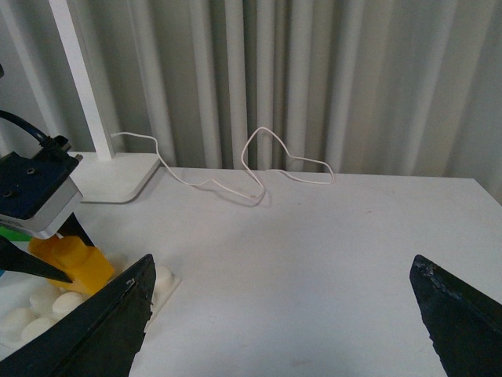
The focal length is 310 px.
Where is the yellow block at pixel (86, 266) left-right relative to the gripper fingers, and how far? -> Looks like 16.2 centimetres left.
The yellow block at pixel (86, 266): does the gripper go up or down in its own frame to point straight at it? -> Go down.
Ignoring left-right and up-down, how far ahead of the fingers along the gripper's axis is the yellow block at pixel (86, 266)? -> 14.0 centimetres along the approach axis.
